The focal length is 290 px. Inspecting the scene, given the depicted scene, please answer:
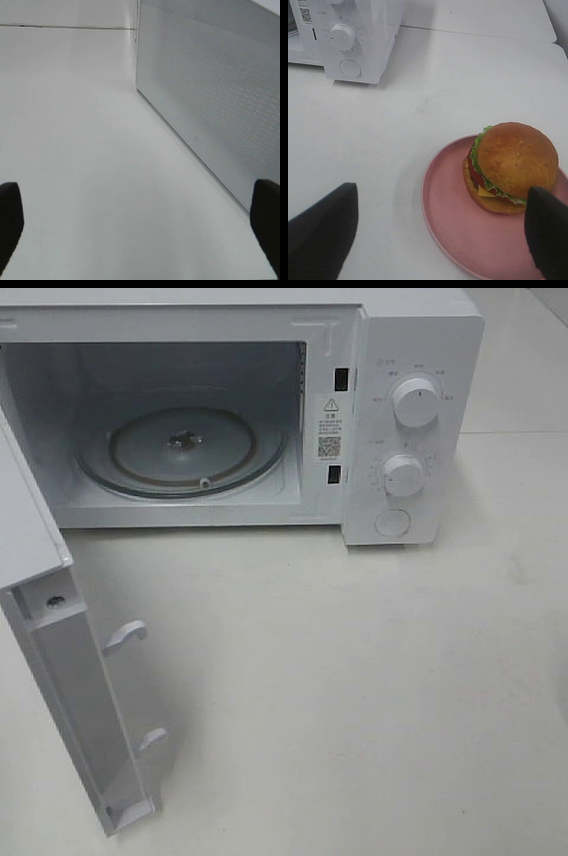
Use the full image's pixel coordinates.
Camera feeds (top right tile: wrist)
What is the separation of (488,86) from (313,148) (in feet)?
1.065

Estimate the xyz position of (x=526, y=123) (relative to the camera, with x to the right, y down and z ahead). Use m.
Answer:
(0.168, -0.028, 0.488)

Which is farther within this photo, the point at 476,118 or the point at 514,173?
the point at 476,118

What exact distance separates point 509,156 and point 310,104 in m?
0.347

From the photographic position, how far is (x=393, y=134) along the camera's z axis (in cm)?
46.4

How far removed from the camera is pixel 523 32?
68.1 centimetres

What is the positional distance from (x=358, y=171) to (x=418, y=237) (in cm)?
12.8

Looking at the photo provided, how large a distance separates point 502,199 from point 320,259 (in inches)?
11.54

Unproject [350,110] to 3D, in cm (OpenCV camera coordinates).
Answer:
(-13.0, -5.1, 49.8)

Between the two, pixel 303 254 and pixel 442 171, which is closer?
pixel 303 254

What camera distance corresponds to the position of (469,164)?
378mm

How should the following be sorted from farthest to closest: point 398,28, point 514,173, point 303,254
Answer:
1. point 398,28
2. point 514,173
3. point 303,254

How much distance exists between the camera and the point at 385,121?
483 millimetres

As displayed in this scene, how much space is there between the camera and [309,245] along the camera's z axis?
73 millimetres

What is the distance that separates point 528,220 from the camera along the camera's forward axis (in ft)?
0.388

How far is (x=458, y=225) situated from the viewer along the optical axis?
0.361 meters

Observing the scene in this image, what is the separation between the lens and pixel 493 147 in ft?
1.115
